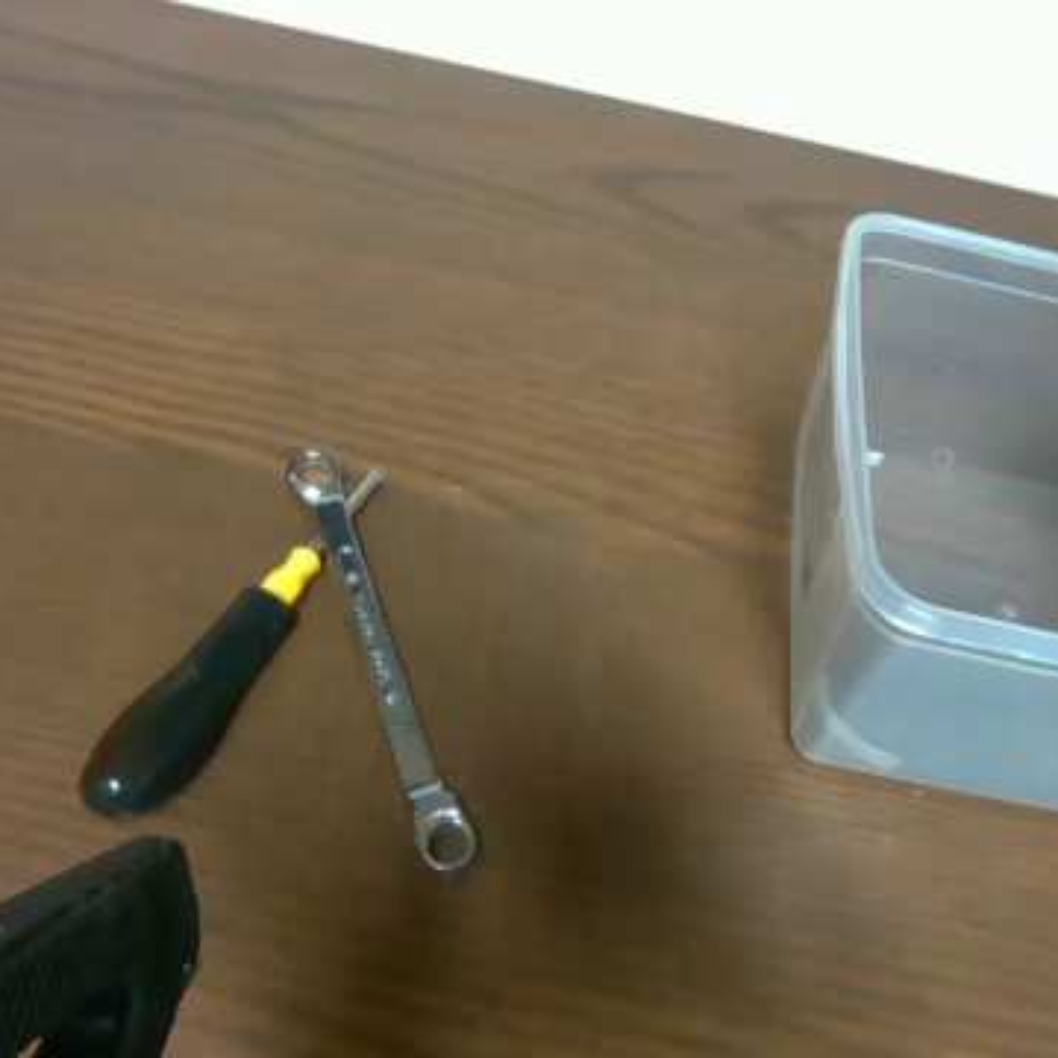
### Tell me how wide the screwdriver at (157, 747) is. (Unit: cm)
Around 2.3 cm across.

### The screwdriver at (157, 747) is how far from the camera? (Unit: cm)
I'd estimate 26.4 cm.

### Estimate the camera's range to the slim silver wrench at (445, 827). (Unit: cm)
Its depth is about 27.6 cm.

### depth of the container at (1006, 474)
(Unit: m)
0.416 m.

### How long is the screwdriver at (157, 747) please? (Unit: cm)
Around 8.1 cm, longest side.

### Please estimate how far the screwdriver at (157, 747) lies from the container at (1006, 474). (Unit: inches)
Around 13.4 in.

